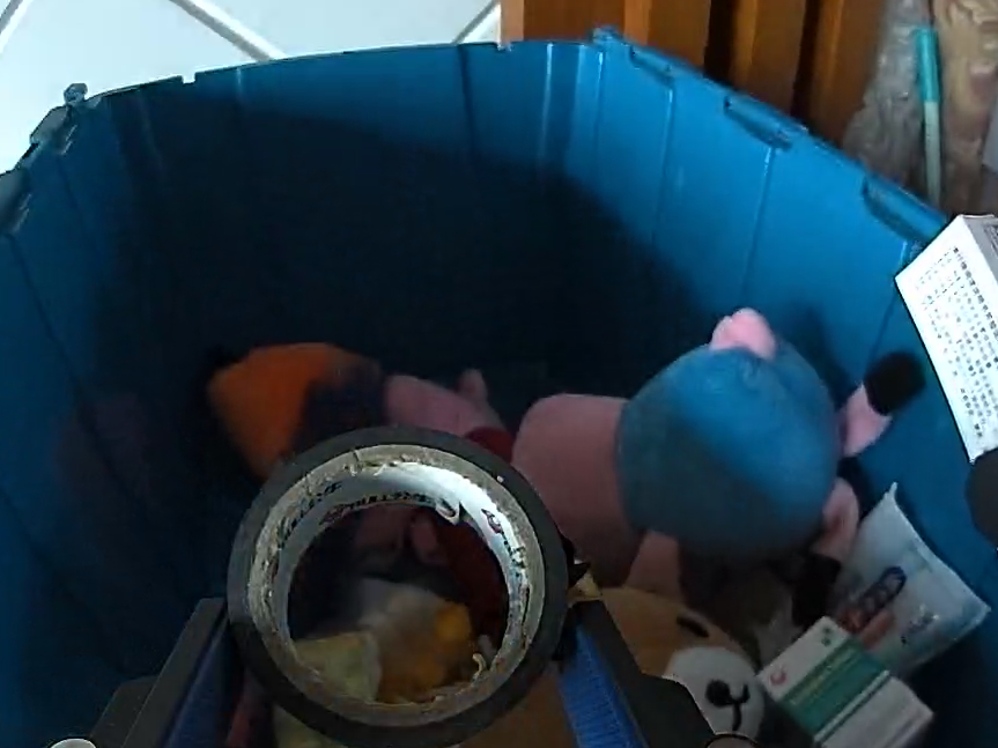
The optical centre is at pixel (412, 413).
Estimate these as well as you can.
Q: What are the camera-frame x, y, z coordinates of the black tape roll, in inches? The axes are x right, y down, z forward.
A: (0.0, 0.2, 4.6)
